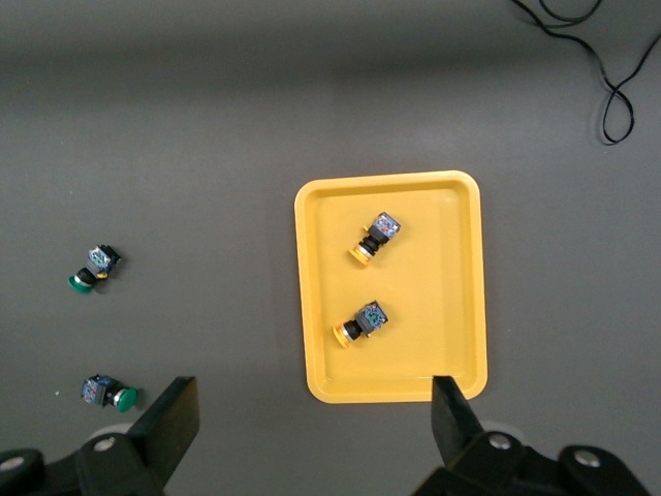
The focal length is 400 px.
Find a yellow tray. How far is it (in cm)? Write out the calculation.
Location: (426, 278)
Opposite edges: (385, 176), (400, 401)
Size in pixels = sqrt((400 - 385)**2 + (401 - 176)**2) = 225 px
Actual size ~ 32.9 cm
Depth = focal length * actual size / size in pixels = 400 * 32.9 / 225 = 58.5 cm
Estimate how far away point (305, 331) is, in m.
0.603
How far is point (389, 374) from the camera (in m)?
0.613
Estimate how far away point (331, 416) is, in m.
0.626
